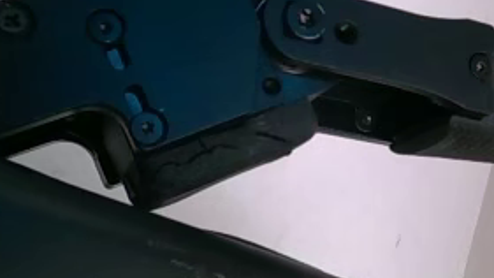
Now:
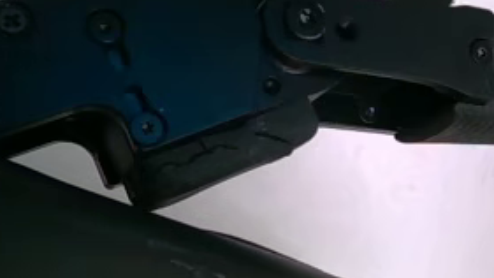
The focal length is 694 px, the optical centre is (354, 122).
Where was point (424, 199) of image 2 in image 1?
hidden
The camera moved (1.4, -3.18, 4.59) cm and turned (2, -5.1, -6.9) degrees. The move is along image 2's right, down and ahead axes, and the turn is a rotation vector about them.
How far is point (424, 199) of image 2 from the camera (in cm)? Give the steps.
Same point in image 1: hidden, so can't triangulate
Estimated depth ≈ 39.5 cm
